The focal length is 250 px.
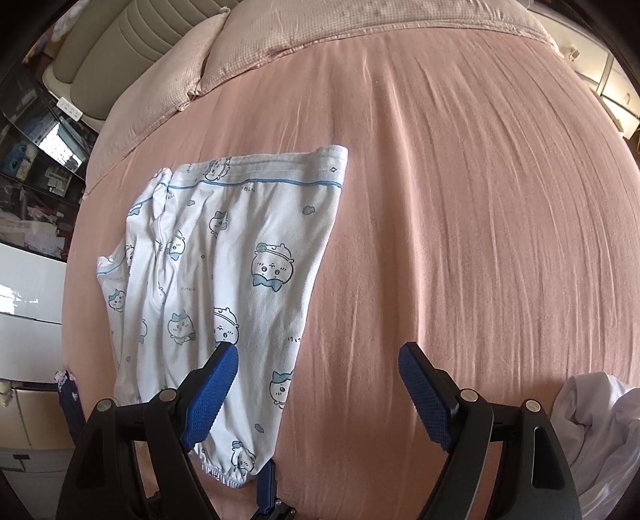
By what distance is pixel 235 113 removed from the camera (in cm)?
26.3

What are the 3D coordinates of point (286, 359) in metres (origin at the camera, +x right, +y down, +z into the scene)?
(-0.024, 0.057, 0.168)

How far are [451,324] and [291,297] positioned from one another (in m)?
0.11

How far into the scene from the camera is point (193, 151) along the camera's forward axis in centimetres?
27.4

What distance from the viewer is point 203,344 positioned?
0.20 meters

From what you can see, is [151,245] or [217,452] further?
[151,245]

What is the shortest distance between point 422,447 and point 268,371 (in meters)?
0.12

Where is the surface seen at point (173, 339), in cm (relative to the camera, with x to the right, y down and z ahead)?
(-15.0, 6.2, 21.7)

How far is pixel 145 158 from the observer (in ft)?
1.12

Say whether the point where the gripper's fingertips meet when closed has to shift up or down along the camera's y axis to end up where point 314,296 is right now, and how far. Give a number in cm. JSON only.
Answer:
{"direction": "up", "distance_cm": 2.5}

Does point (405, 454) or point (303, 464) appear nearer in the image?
point (405, 454)

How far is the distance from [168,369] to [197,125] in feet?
1.11

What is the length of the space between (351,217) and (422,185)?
0.06 metres

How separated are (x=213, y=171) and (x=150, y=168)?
190 mm

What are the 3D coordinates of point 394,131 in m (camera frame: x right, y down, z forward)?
(0.061, -0.121, 0.172)

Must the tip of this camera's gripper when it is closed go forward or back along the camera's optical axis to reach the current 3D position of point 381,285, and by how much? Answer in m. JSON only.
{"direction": "forward", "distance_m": 0.026}

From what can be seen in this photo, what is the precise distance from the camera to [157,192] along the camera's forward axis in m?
0.25

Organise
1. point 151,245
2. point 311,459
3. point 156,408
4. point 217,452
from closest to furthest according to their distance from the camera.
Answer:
1. point 156,408
2. point 311,459
3. point 217,452
4. point 151,245

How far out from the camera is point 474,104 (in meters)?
0.15

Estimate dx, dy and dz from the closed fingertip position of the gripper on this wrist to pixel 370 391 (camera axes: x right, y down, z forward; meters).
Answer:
(0.031, 0.035, 0.015)

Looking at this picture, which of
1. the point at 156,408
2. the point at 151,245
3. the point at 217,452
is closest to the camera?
the point at 156,408

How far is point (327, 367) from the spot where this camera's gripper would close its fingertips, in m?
0.04

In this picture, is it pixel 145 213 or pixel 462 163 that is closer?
pixel 462 163

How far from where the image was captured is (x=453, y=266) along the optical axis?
0.460 feet

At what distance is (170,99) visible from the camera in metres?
0.31

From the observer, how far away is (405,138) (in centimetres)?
16.9

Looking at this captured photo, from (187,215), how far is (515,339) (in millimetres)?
316
